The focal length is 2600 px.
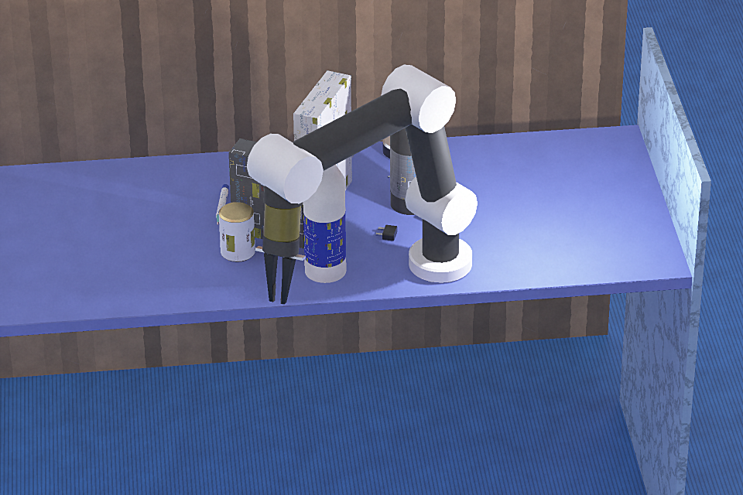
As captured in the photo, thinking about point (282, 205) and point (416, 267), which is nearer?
point (282, 205)

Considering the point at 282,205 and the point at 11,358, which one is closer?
the point at 282,205

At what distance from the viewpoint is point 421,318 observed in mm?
6595

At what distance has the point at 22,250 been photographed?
559.6 centimetres

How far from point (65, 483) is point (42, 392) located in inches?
14.17

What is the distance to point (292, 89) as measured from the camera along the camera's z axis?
20.196 ft

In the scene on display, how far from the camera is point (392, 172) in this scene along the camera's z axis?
222.74 inches

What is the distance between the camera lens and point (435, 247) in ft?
17.95

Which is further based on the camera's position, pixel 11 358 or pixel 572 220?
pixel 11 358

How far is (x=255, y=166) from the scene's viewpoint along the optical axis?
5.10m

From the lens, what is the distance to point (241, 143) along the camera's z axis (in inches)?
218.49

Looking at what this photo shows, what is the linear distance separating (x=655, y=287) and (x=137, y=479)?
1453 mm

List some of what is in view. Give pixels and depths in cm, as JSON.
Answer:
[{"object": "charger", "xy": [388, 232], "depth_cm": 561.0}, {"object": "marker", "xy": [222, 199], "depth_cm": 572.0}]

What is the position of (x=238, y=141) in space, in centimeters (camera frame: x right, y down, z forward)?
(-28.3, -22.5, 555.5)

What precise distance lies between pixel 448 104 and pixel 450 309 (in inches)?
56.33

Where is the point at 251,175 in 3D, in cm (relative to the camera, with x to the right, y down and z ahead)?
(-23.5, -14.1, 513.0)

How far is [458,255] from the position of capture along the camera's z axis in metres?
5.51

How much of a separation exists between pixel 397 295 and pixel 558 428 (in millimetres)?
1072
